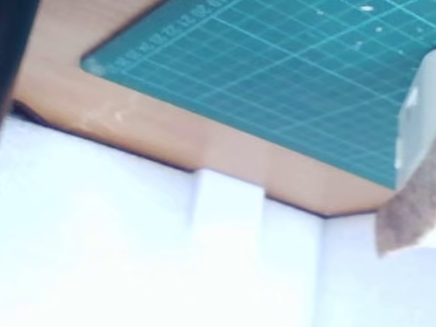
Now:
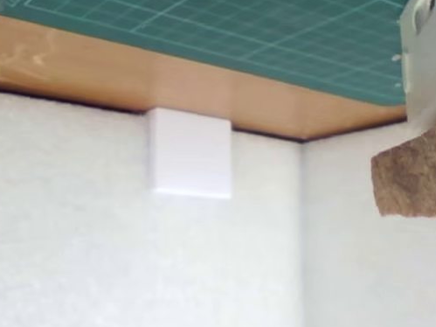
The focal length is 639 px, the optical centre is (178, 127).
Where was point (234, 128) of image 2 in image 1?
[267, 195]
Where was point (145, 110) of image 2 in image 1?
[194, 169]
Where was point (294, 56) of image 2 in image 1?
[319, 135]
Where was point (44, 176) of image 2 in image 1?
[108, 210]
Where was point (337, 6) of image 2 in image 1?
[351, 98]
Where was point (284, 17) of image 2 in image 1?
[311, 102]
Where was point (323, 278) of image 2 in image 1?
out of view
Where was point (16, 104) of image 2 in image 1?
[93, 150]
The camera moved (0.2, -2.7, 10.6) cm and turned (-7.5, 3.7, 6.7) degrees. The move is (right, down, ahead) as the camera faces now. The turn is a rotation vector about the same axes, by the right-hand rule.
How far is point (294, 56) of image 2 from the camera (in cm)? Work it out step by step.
Match in image 1: (319, 135)
Lens distortion: small
Without the rotation = (319, 135) rotated by (7.5, -3.7, -6.7) degrees = (272, 37)
Shift in x = 272 - 294 = -22 px
Pixels from centre = 272 - 178 = 94 px
Depth = (focal length * move right - pixels from centre * move ahead) / shift = (639 * 0.2 - 94 * 10.6) / (-22) = (127.8 - 996.4) / (-22) = -868.6 / (-22) = 39.5 cm
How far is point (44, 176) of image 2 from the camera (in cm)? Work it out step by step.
Match in image 1: (108, 210)
Lens distortion: small
Without the rotation = (108, 210) rotated by (7.5, -3.7, -6.7) degrees = (72, 136)
Shift in y = 136 - 176 = -40 px
Pixels from centre = 136 - 127 = 9 px
Depth = (focal length * move down - pixels from centre * move ahead) / shift = (639 * (-2.7) - 9 * 10.6) / (-40) = (-1725.3 - 95.4) / (-40) = -1820.7 / (-40) = 45.5 cm
